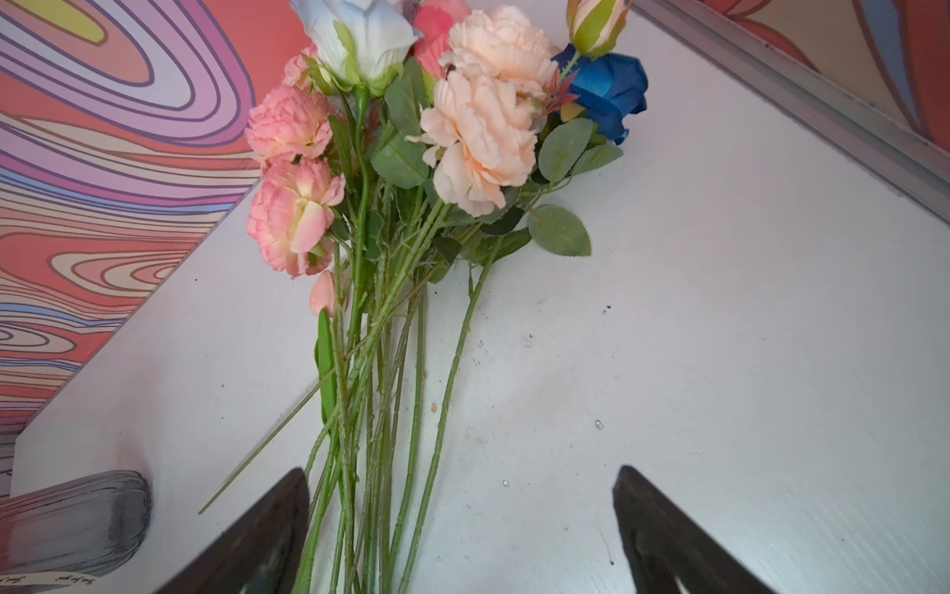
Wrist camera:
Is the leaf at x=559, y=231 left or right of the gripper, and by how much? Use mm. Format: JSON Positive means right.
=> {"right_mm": 85}
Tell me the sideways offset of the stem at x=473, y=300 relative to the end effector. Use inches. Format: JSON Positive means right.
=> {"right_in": 0.7}
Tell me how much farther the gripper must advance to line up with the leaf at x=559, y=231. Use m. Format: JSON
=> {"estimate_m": 0.192}
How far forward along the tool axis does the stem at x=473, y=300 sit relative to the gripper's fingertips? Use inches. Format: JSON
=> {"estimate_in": 6.8}
